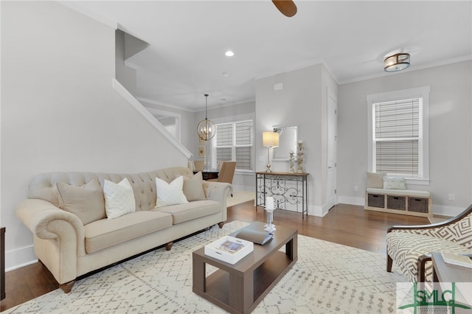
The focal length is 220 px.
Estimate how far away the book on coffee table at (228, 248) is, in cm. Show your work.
Opposite edges: (207, 244), (247, 255)
Actual size ≈ 31.6 cm
Apparent size = √((247 − 207)² + (255 − 244)²) = 41 px
Distance from the camera = focal length × actual size ÷ apparent size = 220 × 31.6 ÷ 41 = 169.6 cm
